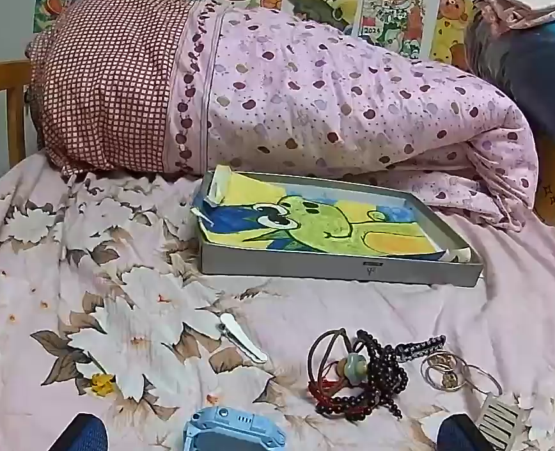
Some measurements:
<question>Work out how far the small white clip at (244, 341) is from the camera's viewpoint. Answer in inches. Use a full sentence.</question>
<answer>The camera sees the small white clip at (244, 341) at a depth of 11.7in.</answer>
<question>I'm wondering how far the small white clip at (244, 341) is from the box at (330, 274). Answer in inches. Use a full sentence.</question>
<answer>The box at (330, 274) and the small white clip at (244, 341) are 5.8in apart.</answer>
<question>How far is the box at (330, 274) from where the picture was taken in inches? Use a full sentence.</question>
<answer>From the lens, the box at (330, 274) is about 16.3in away.</answer>
